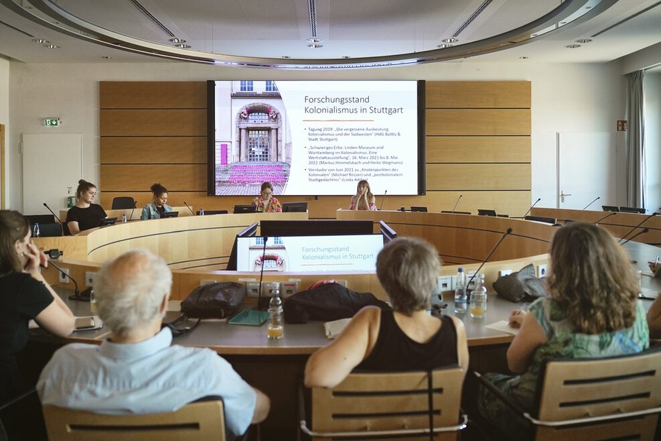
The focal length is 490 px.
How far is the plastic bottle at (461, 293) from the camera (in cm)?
254.1
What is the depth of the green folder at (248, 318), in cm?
232.8
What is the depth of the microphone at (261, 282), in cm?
258.0
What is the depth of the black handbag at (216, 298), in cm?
235.2
